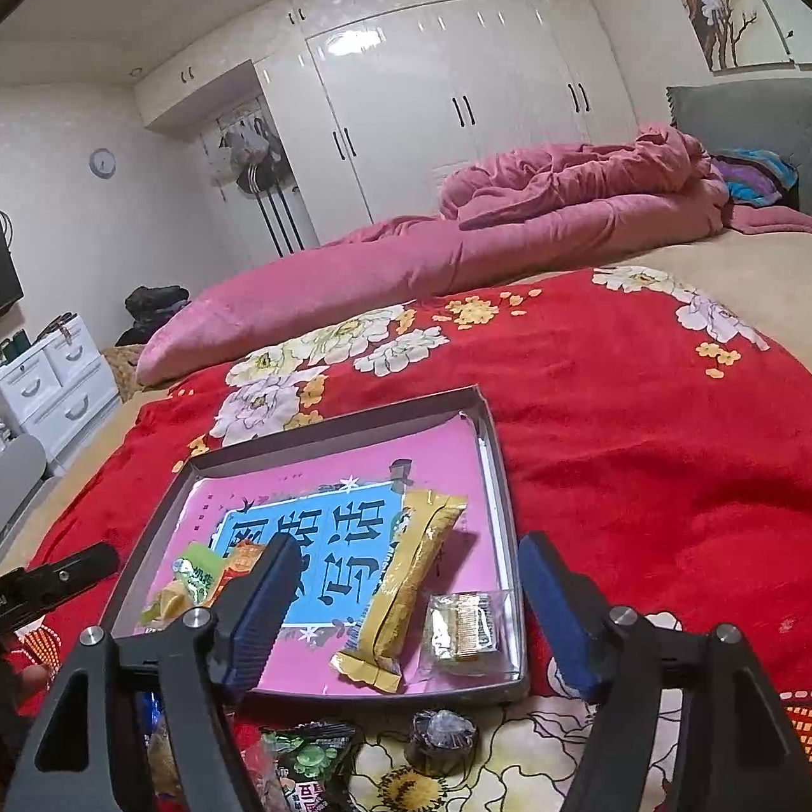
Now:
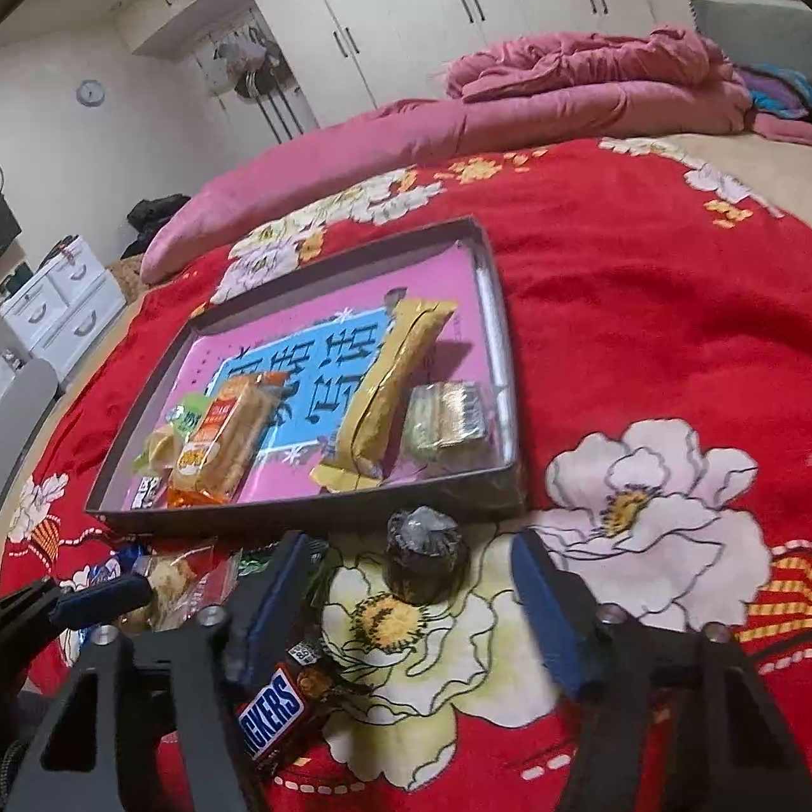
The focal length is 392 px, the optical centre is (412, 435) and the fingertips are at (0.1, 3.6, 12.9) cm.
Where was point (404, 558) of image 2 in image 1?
[428, 750]
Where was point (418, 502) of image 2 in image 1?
[438, 705]
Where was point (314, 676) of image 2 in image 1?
out of view
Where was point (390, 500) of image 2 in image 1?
[413, 702]
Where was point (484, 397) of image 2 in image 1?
[494, 605]
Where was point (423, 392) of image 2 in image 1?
[440, 604]
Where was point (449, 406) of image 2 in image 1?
[464, 619]
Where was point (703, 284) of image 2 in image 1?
[703, 460]
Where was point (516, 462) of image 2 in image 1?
[523, 668]
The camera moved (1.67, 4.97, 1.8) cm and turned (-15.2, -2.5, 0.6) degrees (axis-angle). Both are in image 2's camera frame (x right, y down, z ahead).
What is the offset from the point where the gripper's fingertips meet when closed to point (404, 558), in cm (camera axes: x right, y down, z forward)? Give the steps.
In image 1: (428, 750)
Lens distortion: too large to triangulate
Estimated depth ≈ 13.5 cm
Right of the camera ≈ -0.3 cm
Down from the camera ≈ 4.4 cm
From the fingertips = (right, down, depth) − fingertips = (-0.3, 4.4, 13.5) − (0.1, 3.6, 12.9) = (-0.4, 0.8, 0.6) cm
Between the fingers? yes
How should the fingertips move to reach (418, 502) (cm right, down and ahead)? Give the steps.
In image 1: (438, 705)
Lens distortion: too large to triangulate
Estimated depth ≈ 14.9 cm
Right of the camera = (x − centre x) × depth ÷ focal length = (418 − 412) × 14.9 ÷ 392 = 0.2 cm
Down from the camera = (y − centre y) × depth ÷ focal length = (502 − 435) × 14.9 ÷ 392 = 2.5 cm
From the fingertips = (right, down, depth) − fingertips = (0.2, 2.5, 14.9) − (0.1, 3.6, 12.9) = (0.1, -1.1, 2.0) cm
Between the fingers? no
